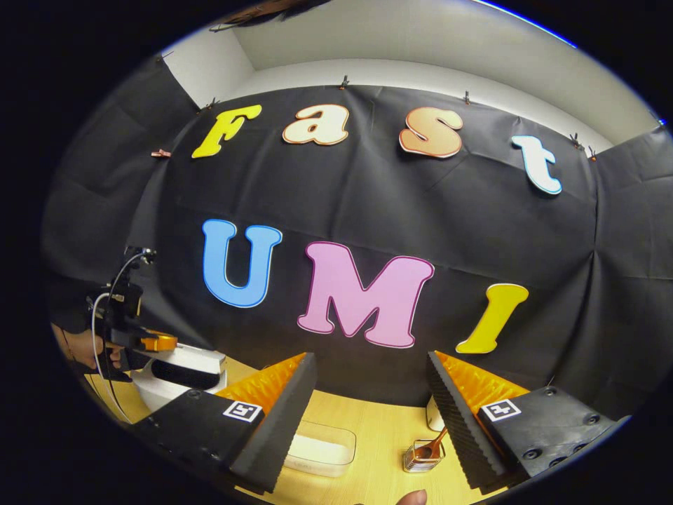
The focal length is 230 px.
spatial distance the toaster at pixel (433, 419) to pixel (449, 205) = 78 cm
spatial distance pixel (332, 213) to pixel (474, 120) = 68 cm
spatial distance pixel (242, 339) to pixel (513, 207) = 108 cm
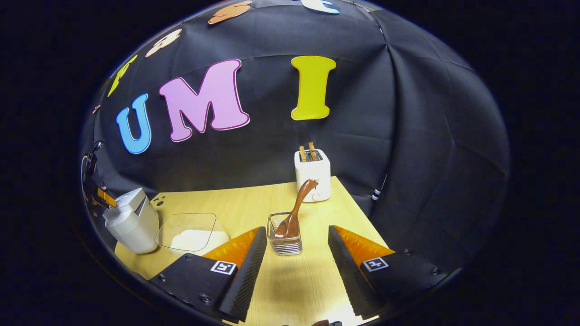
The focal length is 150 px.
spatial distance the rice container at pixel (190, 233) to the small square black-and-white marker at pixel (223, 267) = 48 cm
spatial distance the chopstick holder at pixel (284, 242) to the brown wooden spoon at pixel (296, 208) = 10 cm
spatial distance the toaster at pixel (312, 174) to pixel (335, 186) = 20 cm
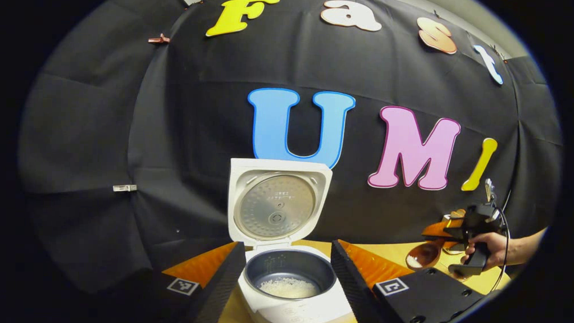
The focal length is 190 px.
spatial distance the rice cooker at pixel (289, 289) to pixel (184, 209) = 54 cm
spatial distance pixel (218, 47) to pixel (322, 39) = 39 cm
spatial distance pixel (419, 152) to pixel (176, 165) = 91 cm
